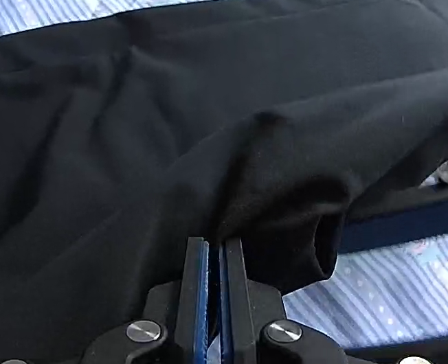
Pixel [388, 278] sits 204 mm from the camera.
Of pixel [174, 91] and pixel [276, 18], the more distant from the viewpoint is pixel [276, 18].
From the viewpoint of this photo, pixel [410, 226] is 125 mm away.
